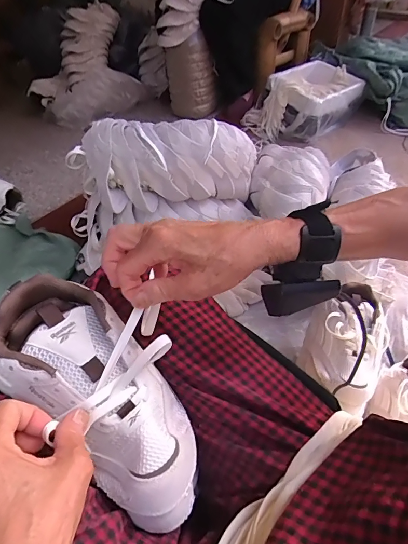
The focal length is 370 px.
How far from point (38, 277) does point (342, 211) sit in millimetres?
276

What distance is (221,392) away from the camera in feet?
1.167

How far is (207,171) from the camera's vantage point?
73.6cm

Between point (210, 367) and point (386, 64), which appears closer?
point (210, 367)

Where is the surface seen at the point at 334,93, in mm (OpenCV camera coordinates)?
(501, -689, 1413)

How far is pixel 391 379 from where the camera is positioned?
0.701 metres

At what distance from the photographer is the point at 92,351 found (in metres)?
0.316

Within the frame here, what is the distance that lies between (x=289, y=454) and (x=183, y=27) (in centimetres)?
141.3

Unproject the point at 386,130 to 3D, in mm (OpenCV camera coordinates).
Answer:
(766, -592, 1536)

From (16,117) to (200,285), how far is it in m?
1.633

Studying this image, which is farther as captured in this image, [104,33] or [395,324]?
[104,33]

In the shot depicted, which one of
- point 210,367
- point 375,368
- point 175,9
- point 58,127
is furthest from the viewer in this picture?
point 58,127

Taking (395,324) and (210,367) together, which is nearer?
(210,367)

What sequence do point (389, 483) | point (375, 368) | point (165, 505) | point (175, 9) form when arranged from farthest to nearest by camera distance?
point (175, 9) > point (375, 368) > point (165, 505) > point (389, 483)

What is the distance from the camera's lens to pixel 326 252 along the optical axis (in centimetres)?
30.7

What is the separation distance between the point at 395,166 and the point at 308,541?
1.451 metres

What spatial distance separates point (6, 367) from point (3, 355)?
11mm

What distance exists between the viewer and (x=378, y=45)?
1.602 metres

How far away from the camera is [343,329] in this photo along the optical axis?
0.654m

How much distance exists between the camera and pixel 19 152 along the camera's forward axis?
1.355 metres

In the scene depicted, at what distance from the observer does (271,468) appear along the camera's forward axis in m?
0.329

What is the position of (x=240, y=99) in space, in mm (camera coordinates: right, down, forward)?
(153, -731, 1559)

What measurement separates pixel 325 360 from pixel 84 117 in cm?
133.1
